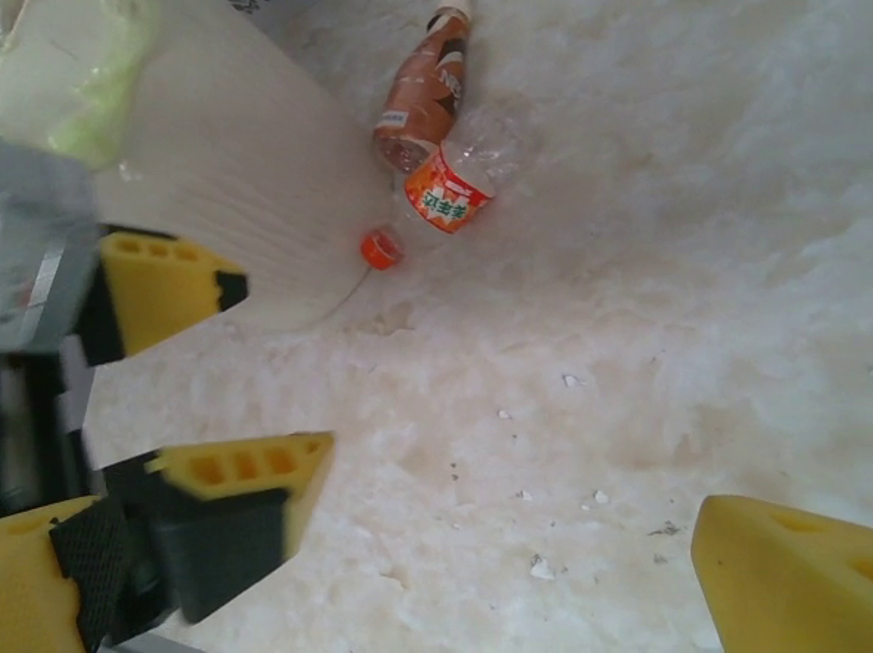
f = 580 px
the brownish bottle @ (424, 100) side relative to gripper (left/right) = Right
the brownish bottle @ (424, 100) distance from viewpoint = 18.0 in
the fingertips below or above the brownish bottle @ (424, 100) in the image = Below
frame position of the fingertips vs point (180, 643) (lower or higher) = Higher
